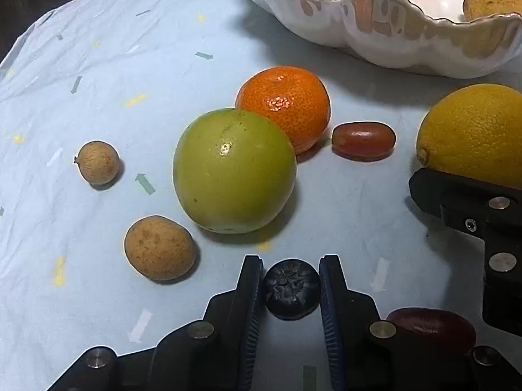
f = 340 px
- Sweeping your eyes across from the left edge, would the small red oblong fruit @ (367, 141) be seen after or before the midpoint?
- after
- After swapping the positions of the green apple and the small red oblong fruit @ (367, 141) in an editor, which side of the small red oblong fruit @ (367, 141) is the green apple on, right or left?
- right
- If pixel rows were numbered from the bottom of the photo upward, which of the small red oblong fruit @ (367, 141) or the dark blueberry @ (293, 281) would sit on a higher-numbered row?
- the small red oblong fruit
